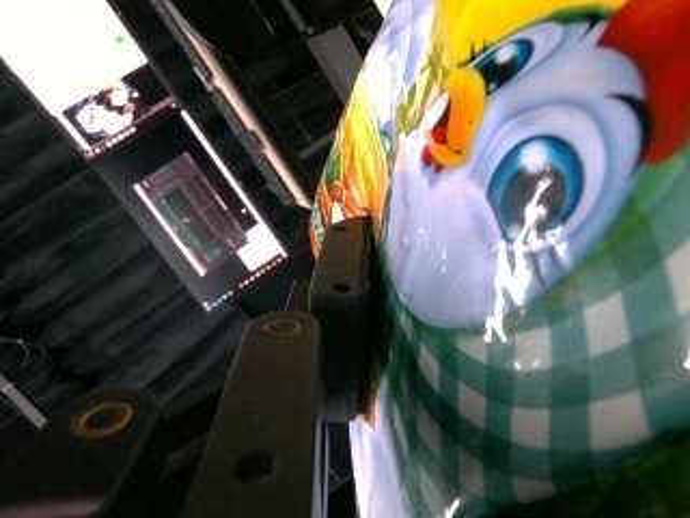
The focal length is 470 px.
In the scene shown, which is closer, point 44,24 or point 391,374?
point 391,374

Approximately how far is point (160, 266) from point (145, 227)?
521mm

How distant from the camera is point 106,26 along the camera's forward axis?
153.4cm

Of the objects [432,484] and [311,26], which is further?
[311,26]

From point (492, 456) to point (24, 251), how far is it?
247.5 cm

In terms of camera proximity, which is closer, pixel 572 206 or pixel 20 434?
pixel 572 206

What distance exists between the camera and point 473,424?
0.070m

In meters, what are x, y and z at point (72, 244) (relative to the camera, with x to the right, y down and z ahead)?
(-1.173, -0.061, 2.132)

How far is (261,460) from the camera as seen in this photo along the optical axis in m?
0.060

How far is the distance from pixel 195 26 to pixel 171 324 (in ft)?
4.896

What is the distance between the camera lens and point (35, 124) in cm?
205.2

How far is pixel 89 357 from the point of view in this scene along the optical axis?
2.212 m

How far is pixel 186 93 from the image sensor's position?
1948 mm

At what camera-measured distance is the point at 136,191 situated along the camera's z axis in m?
1.669

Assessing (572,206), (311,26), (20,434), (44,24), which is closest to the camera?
(572,206)

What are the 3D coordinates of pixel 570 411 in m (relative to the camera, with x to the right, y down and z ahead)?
(0.029, 0.019, 0.057)

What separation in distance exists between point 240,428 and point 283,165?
3.995ft

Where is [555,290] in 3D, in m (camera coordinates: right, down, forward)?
(0.028, 0.004, 0.059)

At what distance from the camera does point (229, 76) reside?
3.879 feet

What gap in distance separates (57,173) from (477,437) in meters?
2.392

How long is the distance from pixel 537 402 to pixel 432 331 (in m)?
0.022

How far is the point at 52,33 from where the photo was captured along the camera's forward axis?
4.935 feet

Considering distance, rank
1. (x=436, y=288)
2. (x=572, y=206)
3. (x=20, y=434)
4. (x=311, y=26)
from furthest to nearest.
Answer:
(x=20, y=434)
(x=311, y=26)
(x=436, y=288)
(x=572, y=206)
